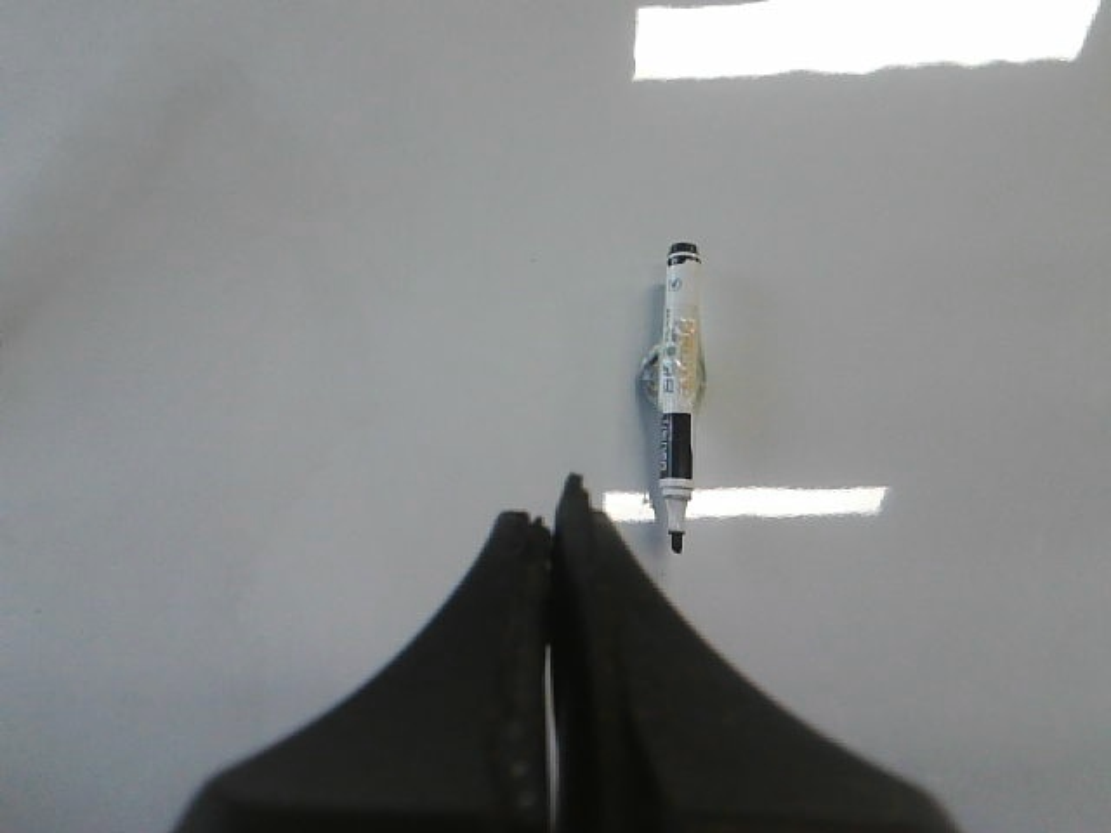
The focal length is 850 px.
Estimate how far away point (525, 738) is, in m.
0.070
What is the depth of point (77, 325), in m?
0.387
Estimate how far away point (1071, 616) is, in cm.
36.7
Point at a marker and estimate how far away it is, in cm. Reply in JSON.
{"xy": [681, 346], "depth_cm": 36.9}
